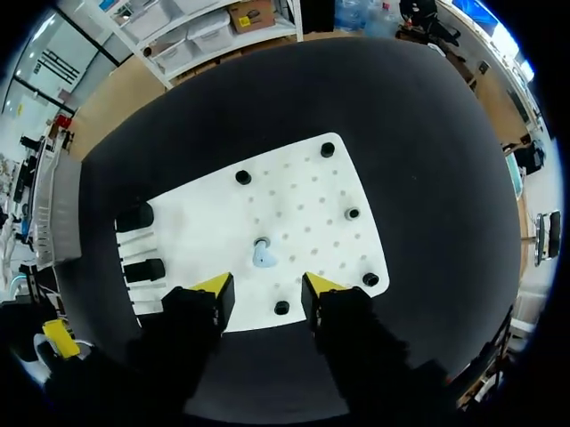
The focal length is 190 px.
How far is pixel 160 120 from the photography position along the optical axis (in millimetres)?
212

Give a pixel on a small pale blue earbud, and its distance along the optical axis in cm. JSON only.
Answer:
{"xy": [264, 255], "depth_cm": 13.0}

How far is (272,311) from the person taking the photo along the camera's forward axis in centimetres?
15.1

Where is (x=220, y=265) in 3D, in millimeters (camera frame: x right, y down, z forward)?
(-49, 53, 164)

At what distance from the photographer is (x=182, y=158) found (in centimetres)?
19.4

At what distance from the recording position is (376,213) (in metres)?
0.155

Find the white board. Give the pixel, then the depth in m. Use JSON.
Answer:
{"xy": [302, 205], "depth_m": 0.161}

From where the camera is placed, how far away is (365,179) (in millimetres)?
160

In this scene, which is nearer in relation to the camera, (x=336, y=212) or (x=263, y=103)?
(x=336, y=212)

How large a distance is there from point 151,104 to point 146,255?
233 mm

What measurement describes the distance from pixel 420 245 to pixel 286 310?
0.470ft

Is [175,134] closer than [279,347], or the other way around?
[279,347]

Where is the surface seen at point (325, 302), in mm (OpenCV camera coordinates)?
(24, 44, 78)

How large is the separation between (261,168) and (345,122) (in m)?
0.100

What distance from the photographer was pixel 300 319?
0.481 feet

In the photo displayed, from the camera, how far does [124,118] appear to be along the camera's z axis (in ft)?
4.166

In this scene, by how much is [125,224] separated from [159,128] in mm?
138

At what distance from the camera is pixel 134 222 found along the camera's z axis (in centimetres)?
16.0
